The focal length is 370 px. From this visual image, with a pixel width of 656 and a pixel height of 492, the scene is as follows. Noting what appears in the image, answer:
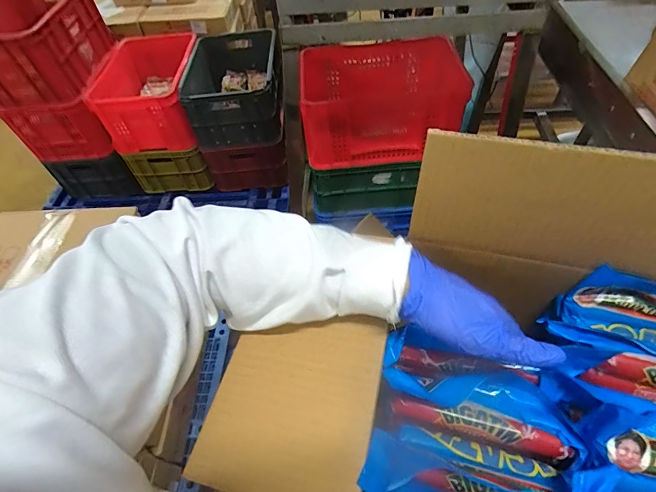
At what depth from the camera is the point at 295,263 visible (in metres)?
0.27

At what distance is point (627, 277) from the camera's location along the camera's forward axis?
332 millimetres

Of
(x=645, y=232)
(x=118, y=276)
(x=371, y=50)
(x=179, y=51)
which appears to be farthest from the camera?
(x=179, y=51)

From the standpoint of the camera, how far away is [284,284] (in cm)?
27.6

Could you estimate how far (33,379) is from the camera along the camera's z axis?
0.16 m

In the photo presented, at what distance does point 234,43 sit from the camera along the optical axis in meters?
1.63

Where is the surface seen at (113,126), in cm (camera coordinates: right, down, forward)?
(-84.4, -47.1, 145.3)

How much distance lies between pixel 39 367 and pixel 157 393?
7.6cm

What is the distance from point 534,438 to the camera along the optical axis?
0.969 feet

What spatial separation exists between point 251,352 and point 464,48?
1.49m

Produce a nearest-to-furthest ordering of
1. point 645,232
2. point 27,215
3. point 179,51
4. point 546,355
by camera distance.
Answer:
point 546,355
point 645,232
point 27,215
point 179,51

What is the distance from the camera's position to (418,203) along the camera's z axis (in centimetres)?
33.2

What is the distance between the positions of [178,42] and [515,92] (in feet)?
4.86

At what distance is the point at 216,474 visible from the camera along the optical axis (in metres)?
0.26

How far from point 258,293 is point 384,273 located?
0.311 feet

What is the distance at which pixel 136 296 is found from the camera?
22.1cm

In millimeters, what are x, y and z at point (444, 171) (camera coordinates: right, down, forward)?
(94, -60, 300)

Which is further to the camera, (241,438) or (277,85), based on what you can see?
(277,85)

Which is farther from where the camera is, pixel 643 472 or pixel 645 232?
pixel 645 232

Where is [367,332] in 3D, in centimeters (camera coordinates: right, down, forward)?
(3.4, 7.4, 31.5)

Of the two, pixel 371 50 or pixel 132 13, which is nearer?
pixel 371 50

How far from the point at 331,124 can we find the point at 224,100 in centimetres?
53.2

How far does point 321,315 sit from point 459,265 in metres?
0.17
